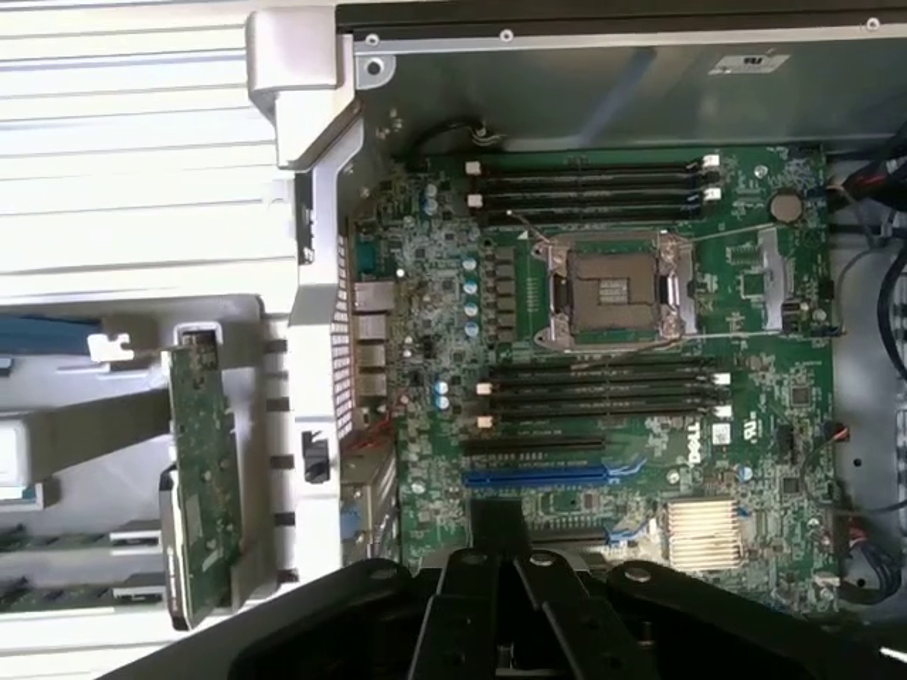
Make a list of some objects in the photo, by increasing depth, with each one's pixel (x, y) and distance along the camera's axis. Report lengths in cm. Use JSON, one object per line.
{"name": "black cable", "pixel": [883, 305], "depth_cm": 31.5}
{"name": "green circuit board card", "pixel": [200, 496], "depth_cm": 31.7}
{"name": "black cable", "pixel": [481, 136], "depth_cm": 33.0}
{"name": "black cable", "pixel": [889, 193], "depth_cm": 34.9}
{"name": "black cable", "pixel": [899, 233], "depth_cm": 35.1}
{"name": "blue expansion slot", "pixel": [597, 475], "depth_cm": 35.3}
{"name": "silver heatsink", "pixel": [703, 534], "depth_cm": 35.4}
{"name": "green circuit board card", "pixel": [145, 585], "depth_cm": 35.6}
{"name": "green computer motherboard", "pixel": [632, 349], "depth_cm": 35.6}
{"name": "silver CPU socket", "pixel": [624, 291], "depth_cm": 35.6}
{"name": "black cable", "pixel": [886, 584], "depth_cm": 35.7}
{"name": "black cable", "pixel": [855, 155], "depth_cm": 35.7}

